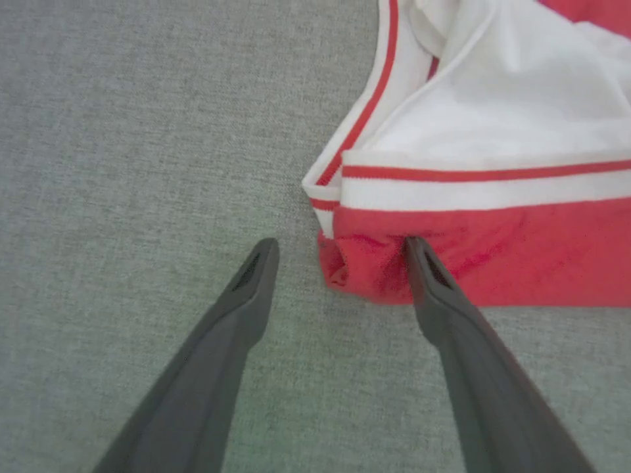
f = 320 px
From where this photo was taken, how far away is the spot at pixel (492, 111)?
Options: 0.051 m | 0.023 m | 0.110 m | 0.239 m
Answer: 0.110 m
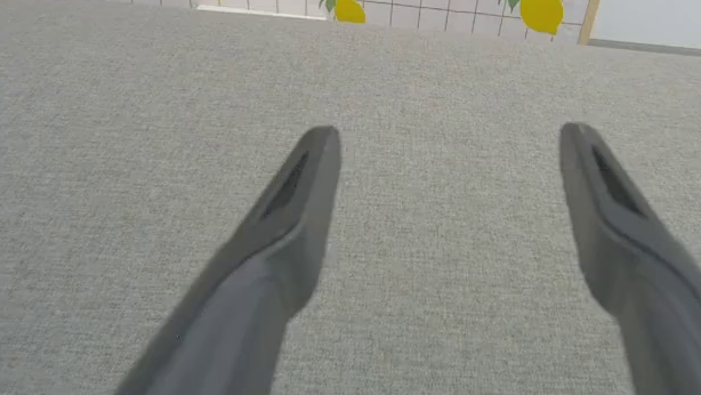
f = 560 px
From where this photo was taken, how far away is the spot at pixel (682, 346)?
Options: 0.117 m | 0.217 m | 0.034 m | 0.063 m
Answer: 0.063 m
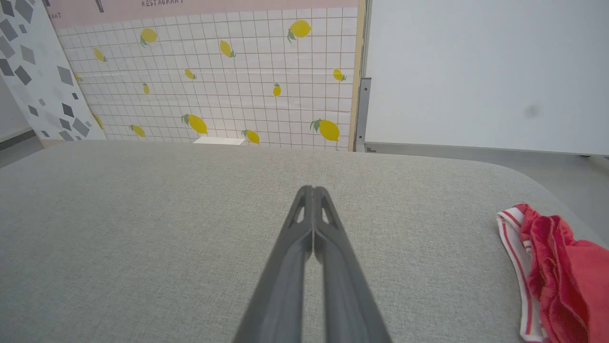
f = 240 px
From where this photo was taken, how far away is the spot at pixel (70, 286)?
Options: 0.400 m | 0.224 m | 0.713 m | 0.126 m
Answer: 0.224 m
